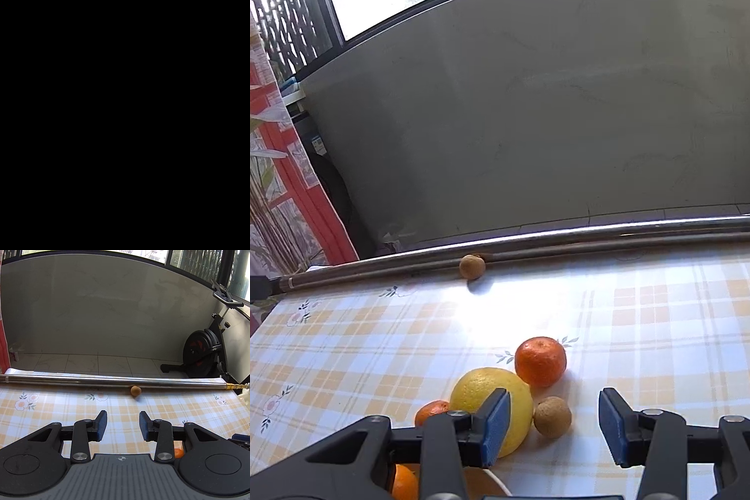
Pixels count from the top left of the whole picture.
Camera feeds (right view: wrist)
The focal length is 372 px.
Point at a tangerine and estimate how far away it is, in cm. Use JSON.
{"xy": [541, 360], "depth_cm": 25.6}
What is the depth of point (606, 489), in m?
0.201
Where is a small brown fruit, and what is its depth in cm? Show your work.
Position in the image: (552, 417)
Opposite edges: (538, 432), (567, 403)
Size in the image = √((567 − 538)² + (432 − 403)²) = 41 px
Physical size ≈ 2.6 cm
Depth = focal length × physical size ÷ size in the image = 372 × 2.6 ÷ 41 = 23.6 cm
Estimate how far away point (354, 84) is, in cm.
116.5
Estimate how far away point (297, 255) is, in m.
0.818
